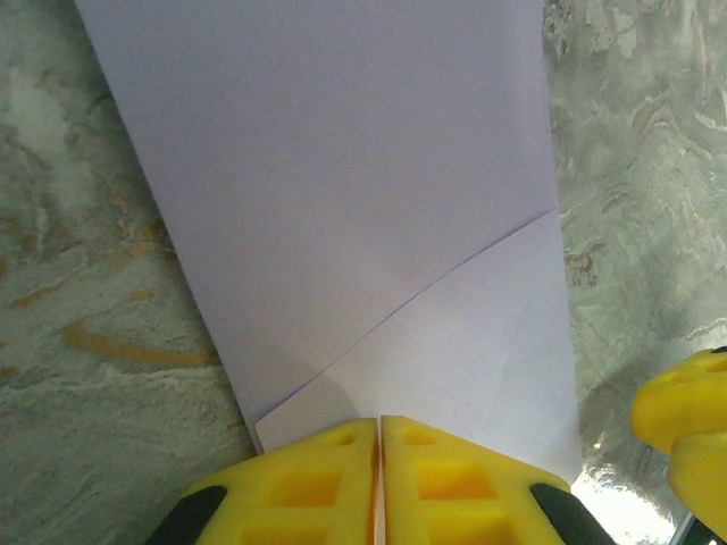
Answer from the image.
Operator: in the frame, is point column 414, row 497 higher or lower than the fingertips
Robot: Lower.
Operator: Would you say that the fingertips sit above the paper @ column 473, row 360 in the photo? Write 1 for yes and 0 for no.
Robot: 0.
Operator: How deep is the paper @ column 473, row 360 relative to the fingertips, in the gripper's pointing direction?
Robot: Approximately 2.3cm.
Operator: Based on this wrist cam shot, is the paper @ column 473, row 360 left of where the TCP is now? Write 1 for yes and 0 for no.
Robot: 0
